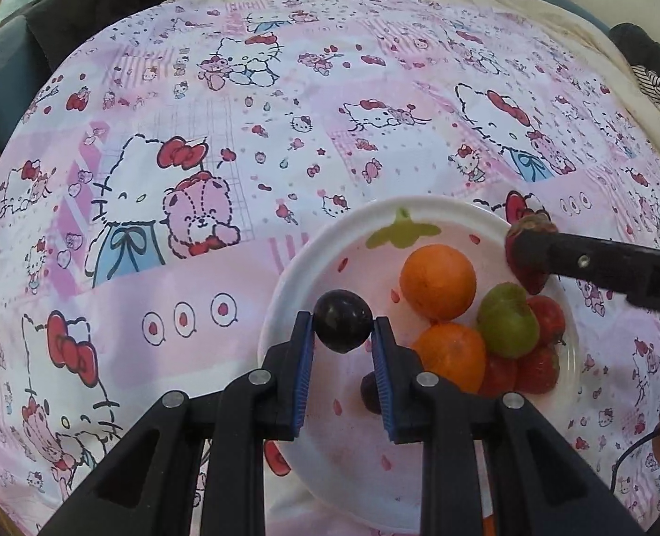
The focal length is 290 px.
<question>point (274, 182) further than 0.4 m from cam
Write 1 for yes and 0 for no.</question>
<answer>0</answer>
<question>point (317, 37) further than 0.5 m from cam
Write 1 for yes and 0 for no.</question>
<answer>0</answer>
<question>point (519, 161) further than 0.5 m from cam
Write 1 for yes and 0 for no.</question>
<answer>0</answer>
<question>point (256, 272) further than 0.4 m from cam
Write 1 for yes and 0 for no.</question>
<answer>0</answer>
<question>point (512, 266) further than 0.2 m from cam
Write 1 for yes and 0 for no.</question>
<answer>0</answer>
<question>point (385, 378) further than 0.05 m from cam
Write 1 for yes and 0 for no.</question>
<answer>1</answer>
